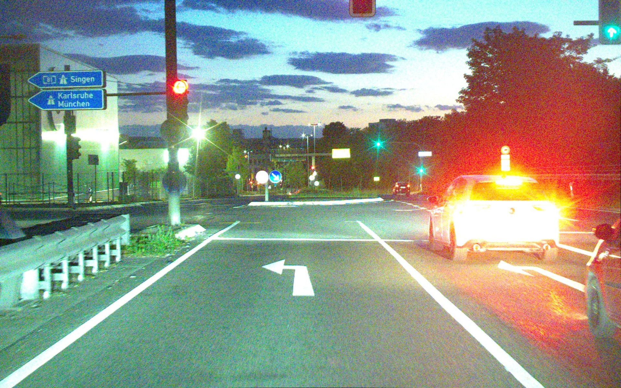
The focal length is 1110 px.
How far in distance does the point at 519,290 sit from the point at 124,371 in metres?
7.14

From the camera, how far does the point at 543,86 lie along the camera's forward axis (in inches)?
3110

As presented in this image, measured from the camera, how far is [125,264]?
56.6ft

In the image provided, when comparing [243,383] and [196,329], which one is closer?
[243,383]

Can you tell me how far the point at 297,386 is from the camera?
7.83 m

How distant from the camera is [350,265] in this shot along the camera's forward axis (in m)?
17.5

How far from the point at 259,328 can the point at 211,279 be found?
4840mm

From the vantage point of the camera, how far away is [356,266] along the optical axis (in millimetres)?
17366

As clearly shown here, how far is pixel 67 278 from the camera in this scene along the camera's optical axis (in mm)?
13773

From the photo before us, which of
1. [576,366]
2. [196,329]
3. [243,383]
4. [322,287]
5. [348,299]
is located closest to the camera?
[243,383]

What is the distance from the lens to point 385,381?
8.10 metres

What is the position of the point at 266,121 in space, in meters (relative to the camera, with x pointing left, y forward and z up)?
(2.05, 53.49, 3.31)

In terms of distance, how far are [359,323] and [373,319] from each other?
1.15ft

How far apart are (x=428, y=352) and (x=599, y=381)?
1.64 metres

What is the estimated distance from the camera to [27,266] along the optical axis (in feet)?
36.1

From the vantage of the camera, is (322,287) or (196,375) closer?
(196,375)

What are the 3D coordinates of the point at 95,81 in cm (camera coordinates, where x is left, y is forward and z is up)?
(1042, 5420, 529)

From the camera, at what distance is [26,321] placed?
11.0 m

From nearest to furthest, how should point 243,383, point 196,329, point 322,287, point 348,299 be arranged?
1. point 243,383
2. point 196,329
3. point 348,299
4. point 322,287

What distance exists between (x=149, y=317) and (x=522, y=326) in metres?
3.74

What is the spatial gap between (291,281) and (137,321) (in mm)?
4168

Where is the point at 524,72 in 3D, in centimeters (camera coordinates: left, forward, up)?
(-1552, 7959, 838)

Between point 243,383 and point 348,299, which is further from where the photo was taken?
point 348,299
